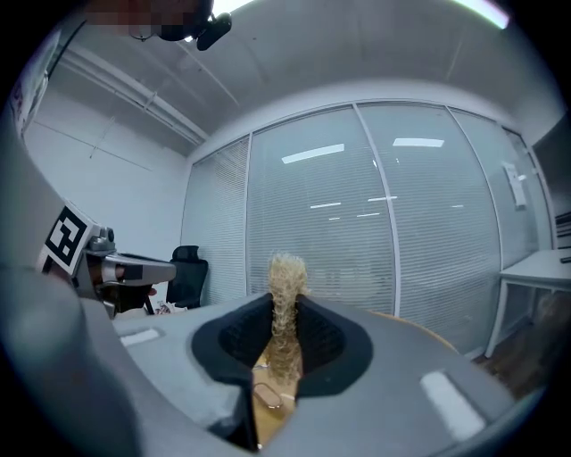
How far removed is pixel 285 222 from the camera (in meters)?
1.02

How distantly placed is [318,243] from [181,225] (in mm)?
1784

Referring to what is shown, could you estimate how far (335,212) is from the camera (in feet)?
2.93

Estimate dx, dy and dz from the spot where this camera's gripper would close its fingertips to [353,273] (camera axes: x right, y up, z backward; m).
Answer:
(0.439, -0.239, -0.681)

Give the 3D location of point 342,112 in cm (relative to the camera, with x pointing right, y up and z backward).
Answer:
(52.6, 108.8, -98.5)

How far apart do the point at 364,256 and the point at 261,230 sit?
0.78 m

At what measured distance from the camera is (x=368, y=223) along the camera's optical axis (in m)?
0.80

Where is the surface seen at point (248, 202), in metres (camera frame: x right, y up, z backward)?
(-0.343, 0.235, -1.180)

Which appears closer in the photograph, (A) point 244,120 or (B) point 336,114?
(B) point 336,114

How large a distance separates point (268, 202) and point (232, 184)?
0.51 metres

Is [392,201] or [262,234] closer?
[392,201]

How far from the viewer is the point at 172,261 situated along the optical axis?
120.6 centimetres

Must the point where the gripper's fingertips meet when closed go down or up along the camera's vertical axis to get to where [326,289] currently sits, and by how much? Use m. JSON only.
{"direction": "down", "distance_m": 0.359}

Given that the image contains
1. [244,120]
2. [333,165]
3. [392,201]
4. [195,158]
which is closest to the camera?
[392,201]

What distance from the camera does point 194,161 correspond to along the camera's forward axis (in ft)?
5.49

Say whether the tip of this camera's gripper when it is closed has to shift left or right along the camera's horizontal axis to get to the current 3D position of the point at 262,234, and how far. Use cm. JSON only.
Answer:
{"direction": "left", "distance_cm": 18.5}

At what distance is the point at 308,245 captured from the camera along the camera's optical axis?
93.0cm

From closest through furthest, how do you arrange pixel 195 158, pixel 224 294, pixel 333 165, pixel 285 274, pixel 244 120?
pixel 285 274
pixel 333 165
pixel 224 294
pixel 244 120
pixel 195 158

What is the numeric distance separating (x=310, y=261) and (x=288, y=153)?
3.037 ft

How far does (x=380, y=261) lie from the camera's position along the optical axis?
737 mm

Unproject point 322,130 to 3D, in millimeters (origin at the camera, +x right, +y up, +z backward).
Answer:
(323, 871, -1029)

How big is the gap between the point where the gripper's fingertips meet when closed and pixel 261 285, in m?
1.01

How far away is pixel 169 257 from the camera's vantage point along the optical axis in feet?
4.63

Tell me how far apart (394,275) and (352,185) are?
0.66 metres

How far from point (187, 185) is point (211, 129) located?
981 millimetres

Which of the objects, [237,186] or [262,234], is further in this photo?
[237,186]

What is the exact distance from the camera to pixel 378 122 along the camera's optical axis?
845 millimetres
